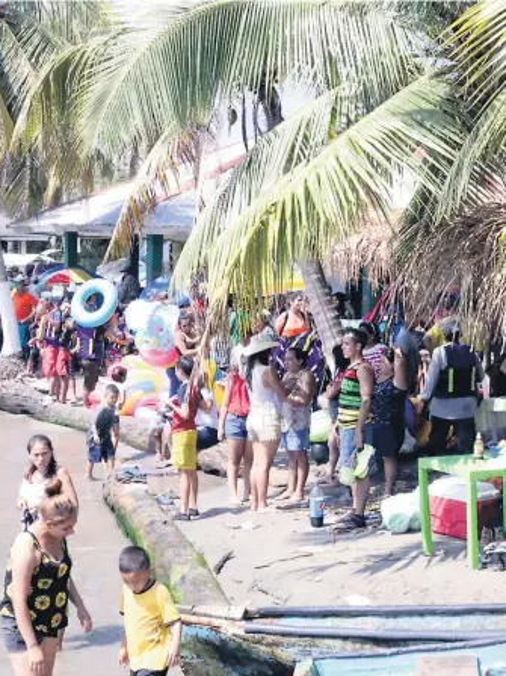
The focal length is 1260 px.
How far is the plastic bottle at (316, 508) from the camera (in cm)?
1062.5
